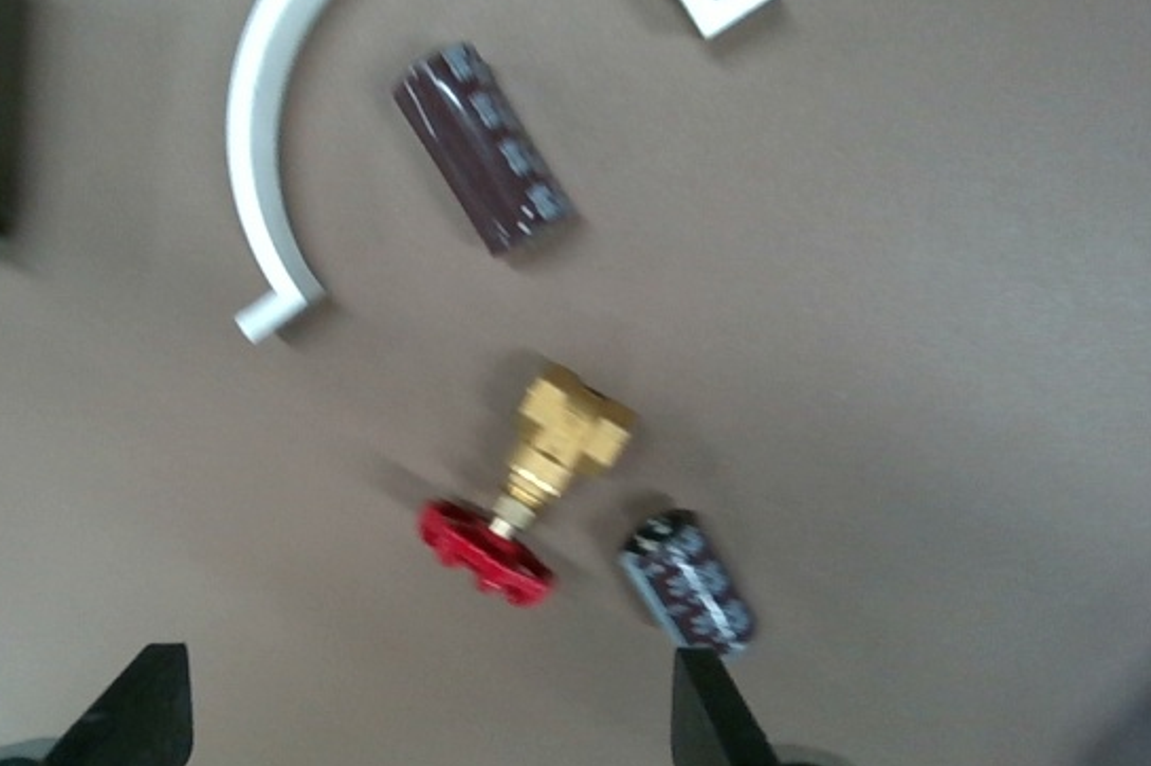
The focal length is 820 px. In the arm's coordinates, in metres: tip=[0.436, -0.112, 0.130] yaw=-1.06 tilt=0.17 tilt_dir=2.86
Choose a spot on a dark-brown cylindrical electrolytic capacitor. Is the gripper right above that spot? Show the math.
Dark-brown cylindrical electrolytic capacitor: at (460, 113)
Spot straight below the gripper: (502, 471)
Error right in the picture: about -0.008 m
Error up in the picture: about 0.123 m
Picture right, in the arm's axes = (cos(yaw), sin(yaw)) = (cos(-1.06), sin(-1.06)) = (0.489, -0.872)
Picture up, in the arm's axes = (-sin(yaw), cos(yaw)) = (0.872, 0.489)
Move = error right * picture right + error up * picture up = -0.008 * (0.489, -0.872) + 0.123 * (0.872, 0.489) = (0.103, 0.067) m
New position = tip + move = (0.436, -0.112) + (0.103, 0.067) = (0.539, -0.045) m
Distance to move = sqrt(0.103^2 + 0.067^2) = 0.123 m
Lined up (within 0.02 m)? 0.123 >= 0.02, so no
